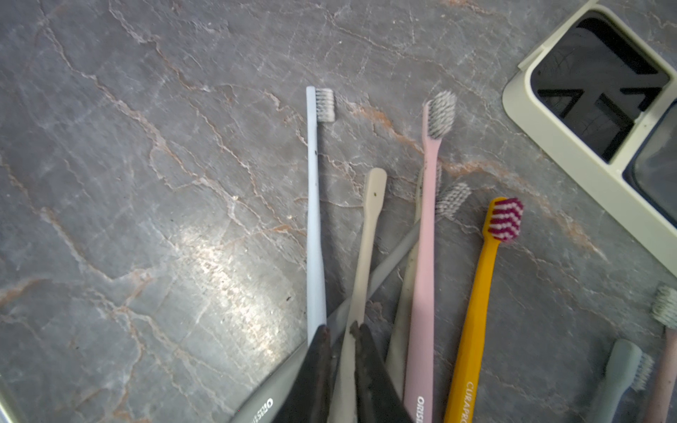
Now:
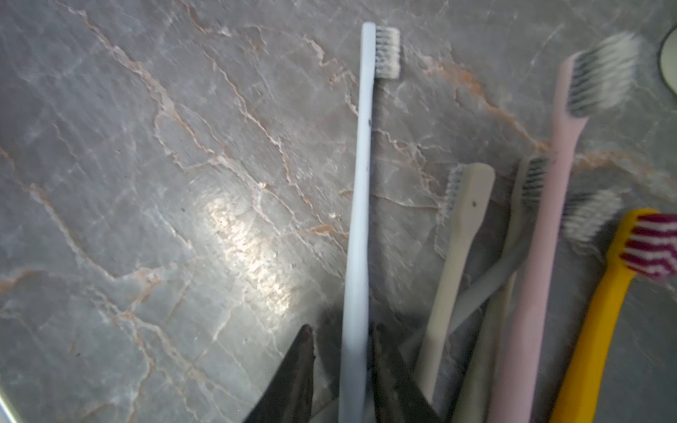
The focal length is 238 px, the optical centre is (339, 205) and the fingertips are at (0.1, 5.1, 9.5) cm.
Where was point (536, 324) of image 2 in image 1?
[430, 279]
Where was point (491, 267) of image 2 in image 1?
[399, 244]
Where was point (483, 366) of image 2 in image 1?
[402, 318]
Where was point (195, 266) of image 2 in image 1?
[181, 264]
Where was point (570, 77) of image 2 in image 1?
[427, 115]
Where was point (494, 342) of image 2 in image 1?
[409, 300]
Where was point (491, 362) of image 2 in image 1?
[408, 315]
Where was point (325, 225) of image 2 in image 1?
[284, 224]
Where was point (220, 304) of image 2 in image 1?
[202, 293]
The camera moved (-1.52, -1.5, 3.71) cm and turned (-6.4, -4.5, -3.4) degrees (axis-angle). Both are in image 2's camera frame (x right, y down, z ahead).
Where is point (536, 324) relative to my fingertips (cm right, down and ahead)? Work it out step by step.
In image 1: (430, 279)
Lens distortion: small
Without the rotation = (430, 279) rotated by (6.4, 4.5, 3.4) degrees = (445, 258)
Shift in x = 445 - 536 = -91 px
Pixels from centre = 445 - 339 = 106 px
Depth = (focal length × move right - pixels from centre × move ahead) / shift = (238 × (-1.52) - 106 × 3.71) / (-91) = (-361.76 - 393.26) / (-91) = -755.02 / (-91) = 8.3 cm
Right of the camera ≈ 6.9 cm
Down from the camera ≈ 3.9 cm
From the fingertips = (right, down, depth) - fingertips = (6.9, 3.9, 8.3) - (0.1, 5.1, 9.5) = (6.8, -1.2, -1.2) cm
Is that point where the fingertips would close? no
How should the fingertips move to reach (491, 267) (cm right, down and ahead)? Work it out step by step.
In image 1: (399, 244)
Lens distortion: small
Without the rotation = (399, 244) rotated by (6.4, 4.5, 3.4) degrees = (417, 222)
Shift in x = 417 - 491 = -74 px
Pixels from centre = 417 - 339 = 78 px
Depth = (focal length × move right - pixels from centre × move ahead) / shift = (238 × (-1.52) - 78 × 3.71) / (-74) = (-361.76 - 289.38) / (-74) = -651.14 / (-74) = 8.8 cm
Right of the camera ≈ 5.6 cm
Down from the camera ≈ 2.1 cm
From the fingertips = (right, down, depth) - fingertips = (5.6, 2.1, 8.8) - (0.1, 5.1, 9.5) = (5.5, -3.0, -0.7) cm
Is that point where the fingertips would close? no
